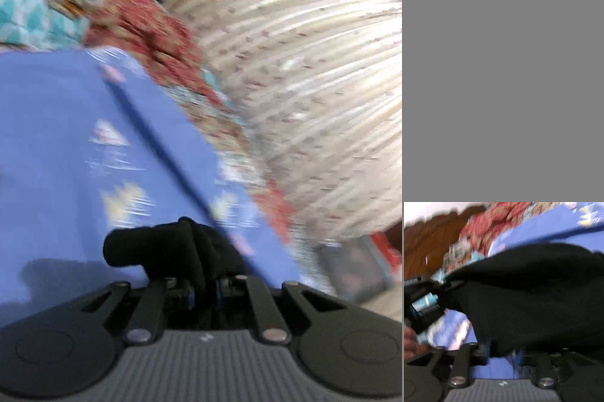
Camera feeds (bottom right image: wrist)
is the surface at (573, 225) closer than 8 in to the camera nope
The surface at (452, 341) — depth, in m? 0.389 m
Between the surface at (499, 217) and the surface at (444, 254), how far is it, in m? 0.477 m
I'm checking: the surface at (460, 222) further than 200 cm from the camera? nope
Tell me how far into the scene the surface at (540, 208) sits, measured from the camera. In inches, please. 21.1 in
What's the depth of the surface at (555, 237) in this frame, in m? 0.451 m
